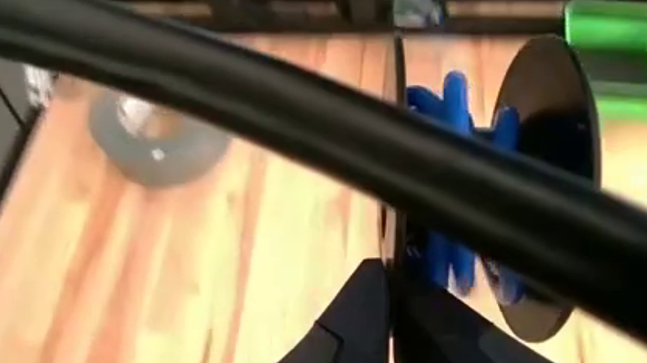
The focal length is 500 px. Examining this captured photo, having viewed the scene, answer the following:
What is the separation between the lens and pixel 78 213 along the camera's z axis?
0.511 m

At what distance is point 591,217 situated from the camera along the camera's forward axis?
44 mm

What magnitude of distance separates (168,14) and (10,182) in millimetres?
264

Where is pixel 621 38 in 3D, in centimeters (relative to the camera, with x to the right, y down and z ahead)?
(31.4, -15.1, 51.7)

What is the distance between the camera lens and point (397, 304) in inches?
3.34

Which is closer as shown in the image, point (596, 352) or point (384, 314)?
point (384, 314)

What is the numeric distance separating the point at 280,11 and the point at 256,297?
1.121ft

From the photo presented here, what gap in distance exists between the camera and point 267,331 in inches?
16.86

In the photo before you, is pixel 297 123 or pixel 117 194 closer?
pixel 297 123

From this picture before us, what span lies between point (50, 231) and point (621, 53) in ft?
2.008

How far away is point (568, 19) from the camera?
0.522m

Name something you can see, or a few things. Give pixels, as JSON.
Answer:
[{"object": "black arm cable", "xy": [301, 101]}]

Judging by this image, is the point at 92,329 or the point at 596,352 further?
the point at 92,329

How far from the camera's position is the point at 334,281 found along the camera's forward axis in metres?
0.444

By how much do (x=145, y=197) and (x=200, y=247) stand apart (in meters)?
0.087

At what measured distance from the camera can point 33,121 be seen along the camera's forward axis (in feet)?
1.907

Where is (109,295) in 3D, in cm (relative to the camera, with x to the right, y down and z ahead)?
(-19.6, 10.5, 46.2)

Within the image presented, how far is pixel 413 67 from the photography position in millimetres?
558
